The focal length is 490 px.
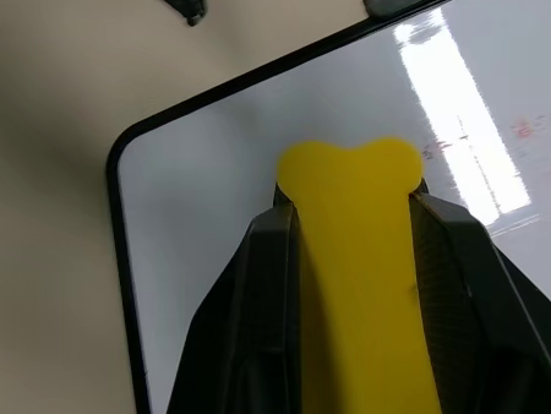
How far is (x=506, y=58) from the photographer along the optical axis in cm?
11.4

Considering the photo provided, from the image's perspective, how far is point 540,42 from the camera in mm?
112

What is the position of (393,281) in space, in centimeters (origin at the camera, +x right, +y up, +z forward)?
(2.3, -1.4, 9.4)

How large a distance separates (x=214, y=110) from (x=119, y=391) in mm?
79

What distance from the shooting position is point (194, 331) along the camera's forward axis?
6.8 centimetres

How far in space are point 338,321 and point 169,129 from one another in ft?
0.249

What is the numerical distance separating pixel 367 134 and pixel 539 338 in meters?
0.071

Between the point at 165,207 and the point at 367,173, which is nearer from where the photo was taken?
the point at 367,173

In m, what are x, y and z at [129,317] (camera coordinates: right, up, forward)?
(-0.039, -0.029, 0.134)

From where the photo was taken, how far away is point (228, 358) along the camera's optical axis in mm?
64

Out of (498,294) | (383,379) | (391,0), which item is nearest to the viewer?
(498,294)

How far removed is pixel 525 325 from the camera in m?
0.062

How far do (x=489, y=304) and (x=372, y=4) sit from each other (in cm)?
9.0

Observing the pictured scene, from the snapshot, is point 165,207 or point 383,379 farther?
point 165,207

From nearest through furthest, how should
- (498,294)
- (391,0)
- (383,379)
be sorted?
(498,294)
(383,379)
(391,0)

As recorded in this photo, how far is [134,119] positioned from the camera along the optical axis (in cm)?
15.1

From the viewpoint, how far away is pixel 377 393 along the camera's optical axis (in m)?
0.091

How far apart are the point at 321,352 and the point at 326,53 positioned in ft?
0.256

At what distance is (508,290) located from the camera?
0.066m

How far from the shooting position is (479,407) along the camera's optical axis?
0.066 meters

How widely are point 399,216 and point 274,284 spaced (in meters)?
0.038

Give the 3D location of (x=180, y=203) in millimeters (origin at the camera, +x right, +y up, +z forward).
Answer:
(-26, 1, 134)
